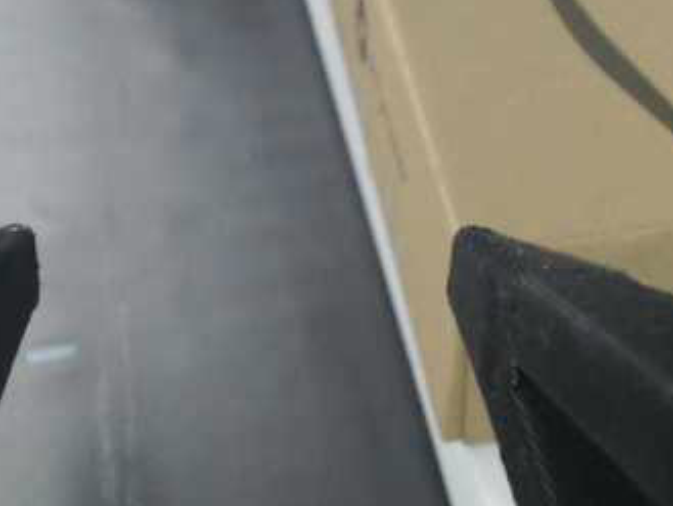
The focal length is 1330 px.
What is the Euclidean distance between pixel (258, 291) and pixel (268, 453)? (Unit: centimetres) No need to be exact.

About 8 centimetres, straight-line.

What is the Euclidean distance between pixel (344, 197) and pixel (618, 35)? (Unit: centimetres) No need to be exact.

About 16 centimetres, straight-line.

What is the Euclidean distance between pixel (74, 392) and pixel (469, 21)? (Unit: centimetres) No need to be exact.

About 19 centimetres, straight-line.

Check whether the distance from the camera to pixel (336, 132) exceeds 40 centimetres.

yes

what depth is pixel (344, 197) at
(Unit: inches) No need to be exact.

Roughly 21 inches.

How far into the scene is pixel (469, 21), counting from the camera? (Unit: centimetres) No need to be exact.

It's 42 centimetres away.

